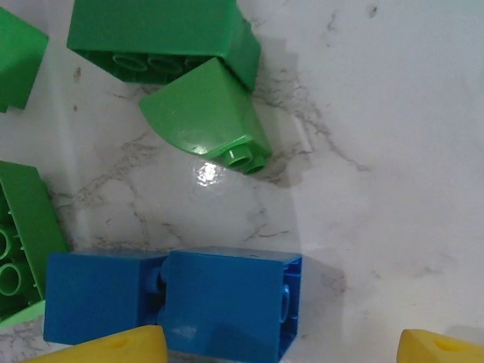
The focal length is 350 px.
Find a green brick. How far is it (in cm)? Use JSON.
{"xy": [30, 230], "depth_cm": 14.1}
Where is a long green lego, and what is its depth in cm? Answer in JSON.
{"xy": [146, 41], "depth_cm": 11.7}
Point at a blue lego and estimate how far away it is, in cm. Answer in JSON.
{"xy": [223, 302], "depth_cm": 10.5}
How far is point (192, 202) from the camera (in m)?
0.144
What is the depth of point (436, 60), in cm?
12.3
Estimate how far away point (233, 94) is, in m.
0.113
